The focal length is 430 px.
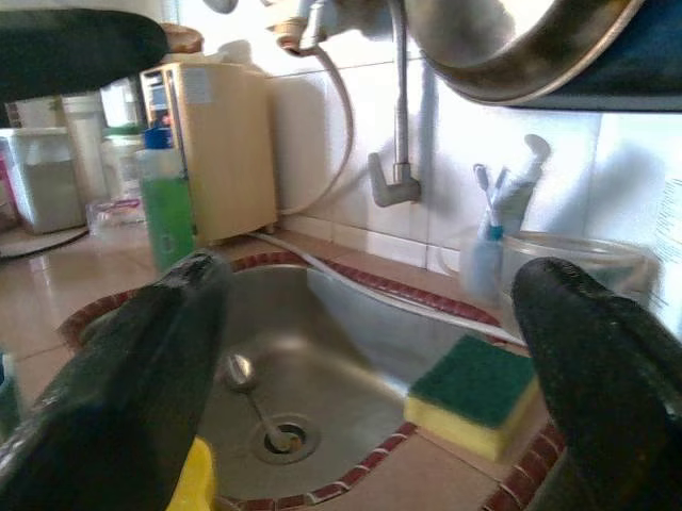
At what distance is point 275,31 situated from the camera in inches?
15.78

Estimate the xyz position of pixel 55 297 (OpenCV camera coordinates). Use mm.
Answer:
(-361, 61, 536)

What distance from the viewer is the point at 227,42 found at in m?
0.79

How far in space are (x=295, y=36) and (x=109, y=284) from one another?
1.328 ft

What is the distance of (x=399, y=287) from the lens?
0.53 m

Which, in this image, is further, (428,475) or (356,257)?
(356,257)

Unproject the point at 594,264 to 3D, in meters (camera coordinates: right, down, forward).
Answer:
(0.204, 0.012, 0.345)

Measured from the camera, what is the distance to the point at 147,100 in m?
0.69

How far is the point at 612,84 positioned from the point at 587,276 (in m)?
0.36

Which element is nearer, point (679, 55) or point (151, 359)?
point (151, 359)

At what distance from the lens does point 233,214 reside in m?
0.69

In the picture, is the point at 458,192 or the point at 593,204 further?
the point at 458,192

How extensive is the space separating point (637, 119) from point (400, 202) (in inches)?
10.21

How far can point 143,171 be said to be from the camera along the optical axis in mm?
566

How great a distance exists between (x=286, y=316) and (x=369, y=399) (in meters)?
0.18

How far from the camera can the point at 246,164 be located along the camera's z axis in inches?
27.21

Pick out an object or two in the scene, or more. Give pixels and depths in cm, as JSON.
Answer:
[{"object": "green sponge", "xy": [474, 393], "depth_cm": 29.4}]

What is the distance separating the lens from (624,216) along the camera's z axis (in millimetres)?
404
